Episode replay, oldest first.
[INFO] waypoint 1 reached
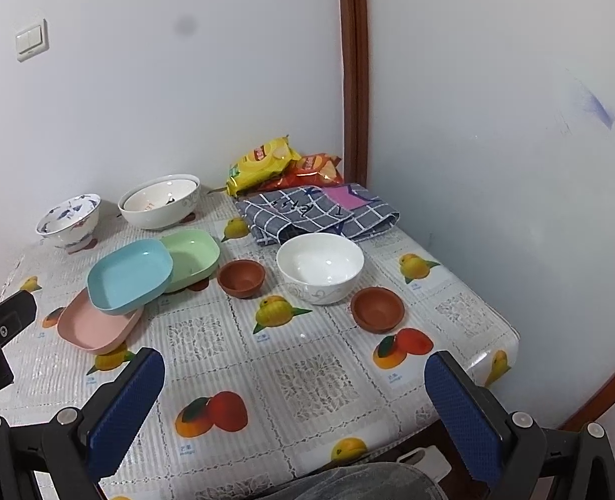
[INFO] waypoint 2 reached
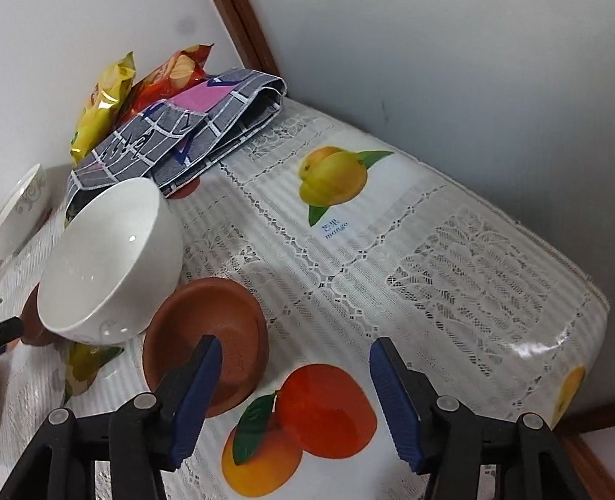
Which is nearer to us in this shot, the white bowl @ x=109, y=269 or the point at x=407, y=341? the point at x=407, y=341
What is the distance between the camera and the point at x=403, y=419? 3.0 inches
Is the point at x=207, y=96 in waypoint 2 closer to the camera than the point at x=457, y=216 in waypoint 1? yes
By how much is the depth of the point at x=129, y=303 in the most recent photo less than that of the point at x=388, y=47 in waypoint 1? 18.5 inches
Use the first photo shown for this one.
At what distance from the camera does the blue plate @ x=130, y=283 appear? 16.4 inches
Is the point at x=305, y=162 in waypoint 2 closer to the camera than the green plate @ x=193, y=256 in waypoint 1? yes
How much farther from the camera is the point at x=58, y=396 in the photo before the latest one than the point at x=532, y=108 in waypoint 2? 2.9 inches
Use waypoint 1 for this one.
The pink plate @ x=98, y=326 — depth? 15.0 inches
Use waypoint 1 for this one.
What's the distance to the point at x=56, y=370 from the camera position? 12.2 inches
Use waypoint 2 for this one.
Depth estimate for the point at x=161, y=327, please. 5.8 inches
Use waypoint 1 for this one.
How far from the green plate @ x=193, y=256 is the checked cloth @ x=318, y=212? 9.8 inches
